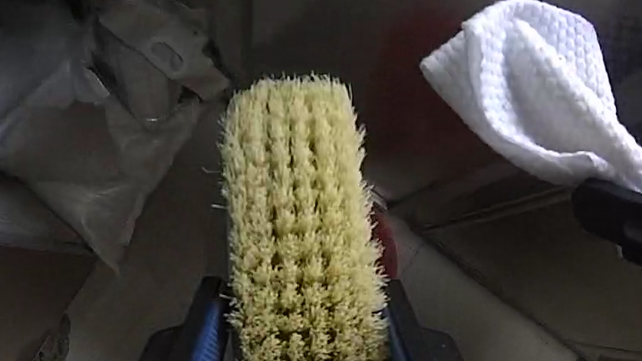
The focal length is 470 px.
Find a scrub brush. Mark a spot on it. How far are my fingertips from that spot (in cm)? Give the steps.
Where the fingertips would meet: pixel (295, 288), depth ≈ 13.1 cm
Scrub brush: pixel (305, 253), depth ≈ 9.8 cm
Ahead = object depth - fingertip depth = 9.8 - 13.1 = -3.3 cm
Right of the fingertips ≈ 0.2 cm
Down from the fingertips ≈ -1.6 cm
Distance = sqrt(ahead^2 + right^2 + down^2) = sqrt((-3.3)^2 + 0.2^2 + (-1.6)^2) = 3.7 cm
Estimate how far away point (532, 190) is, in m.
0.421
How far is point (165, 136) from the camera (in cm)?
70.2
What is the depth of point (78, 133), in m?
0.530
